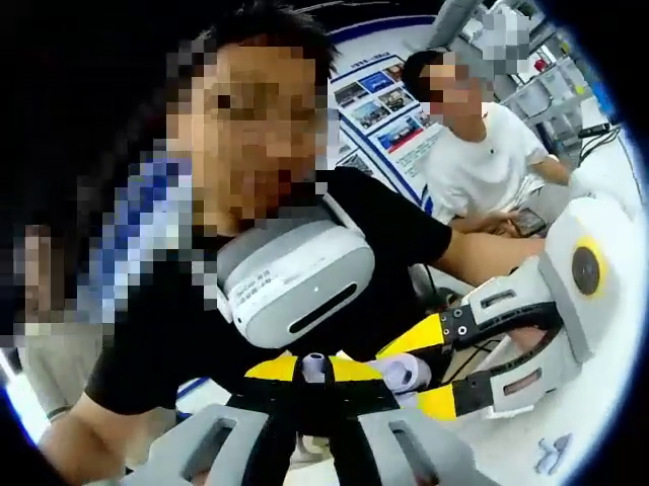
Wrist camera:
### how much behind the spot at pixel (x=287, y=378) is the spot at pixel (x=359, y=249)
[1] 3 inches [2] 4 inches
[2] 4 inches

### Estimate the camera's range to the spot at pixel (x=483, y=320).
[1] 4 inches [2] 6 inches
[1] 4 inches

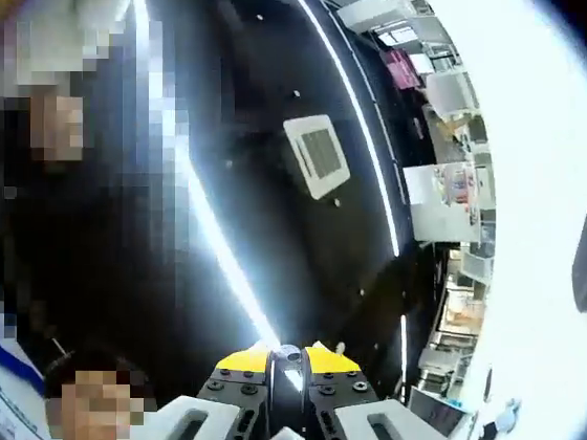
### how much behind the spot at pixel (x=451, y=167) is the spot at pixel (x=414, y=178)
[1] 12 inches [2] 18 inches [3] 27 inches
[3] 27 inches

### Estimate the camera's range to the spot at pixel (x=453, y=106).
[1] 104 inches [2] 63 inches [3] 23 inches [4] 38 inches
[2] 63 inches

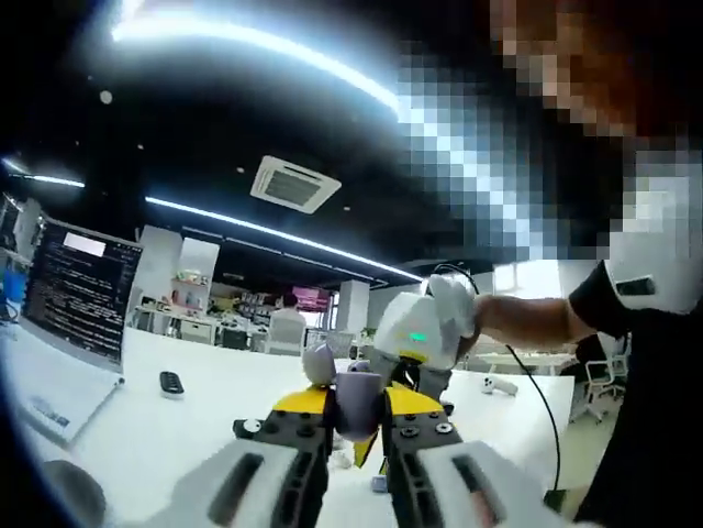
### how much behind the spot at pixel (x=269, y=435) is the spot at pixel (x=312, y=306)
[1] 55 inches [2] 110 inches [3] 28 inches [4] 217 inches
[4] 217 inches

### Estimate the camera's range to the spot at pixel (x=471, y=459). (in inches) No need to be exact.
2 inches

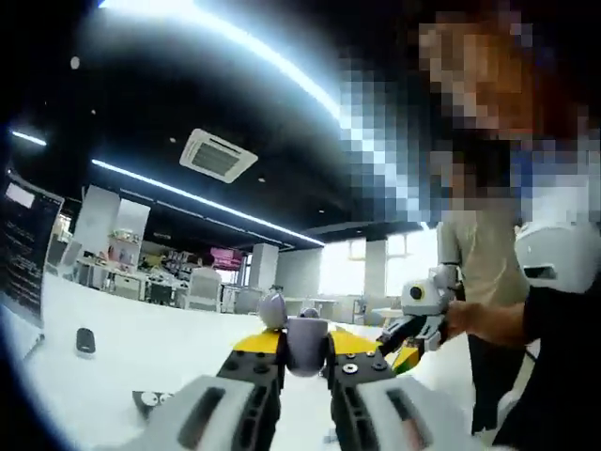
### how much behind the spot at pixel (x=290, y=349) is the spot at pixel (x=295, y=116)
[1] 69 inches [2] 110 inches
[1] 69 inches

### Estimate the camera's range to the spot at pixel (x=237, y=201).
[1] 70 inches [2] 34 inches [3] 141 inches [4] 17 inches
[3] 141 inches

